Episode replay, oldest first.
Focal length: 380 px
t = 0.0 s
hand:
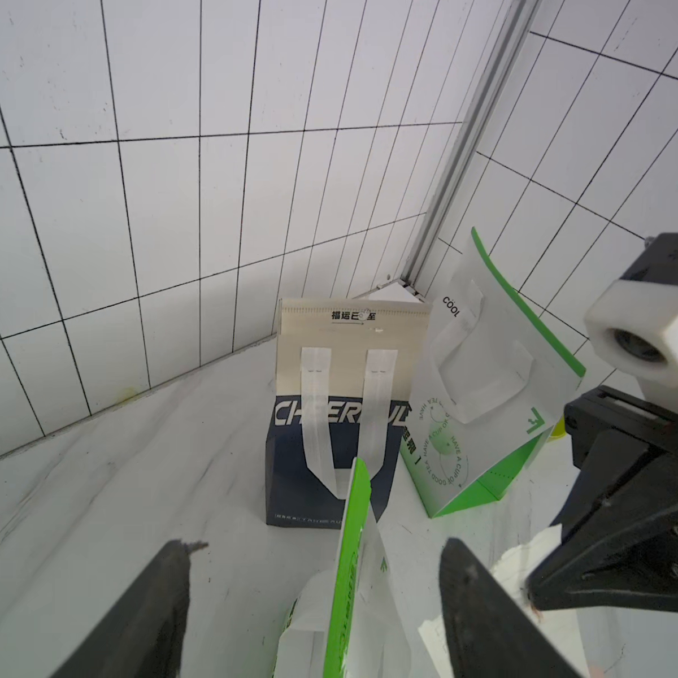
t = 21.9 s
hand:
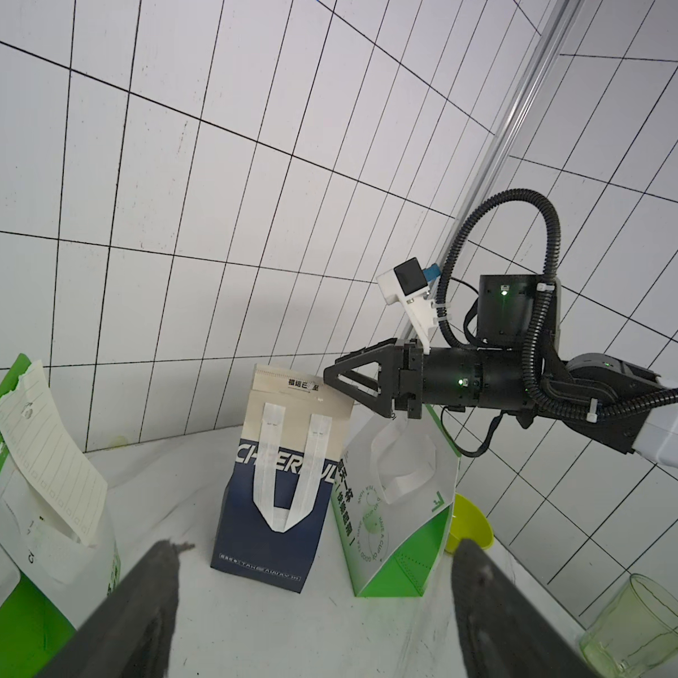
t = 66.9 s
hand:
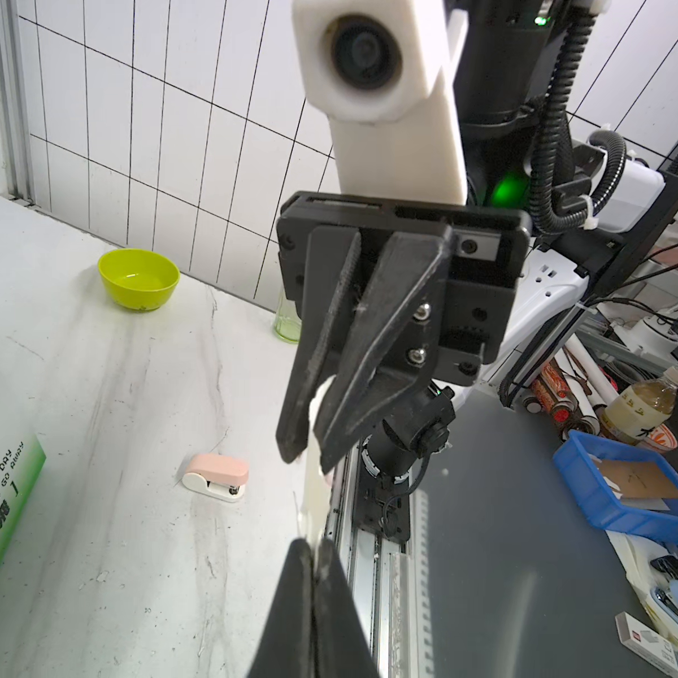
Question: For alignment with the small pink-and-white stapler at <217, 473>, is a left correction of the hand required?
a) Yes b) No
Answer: a)

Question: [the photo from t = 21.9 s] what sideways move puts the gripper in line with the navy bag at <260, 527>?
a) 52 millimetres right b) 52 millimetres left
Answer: b)

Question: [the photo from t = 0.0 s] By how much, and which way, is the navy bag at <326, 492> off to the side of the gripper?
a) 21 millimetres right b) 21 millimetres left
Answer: a)

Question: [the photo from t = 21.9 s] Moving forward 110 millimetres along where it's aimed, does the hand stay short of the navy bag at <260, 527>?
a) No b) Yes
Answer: b)

